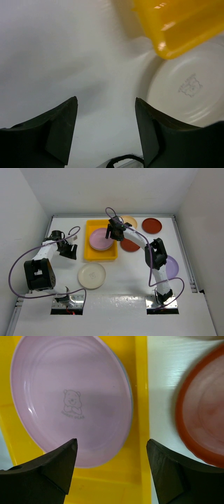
the pink plate at (70, 399) left-right offset = 6.0 cm to the left
end effector to the pink plate at (70, 399) axial = 7.3 cm
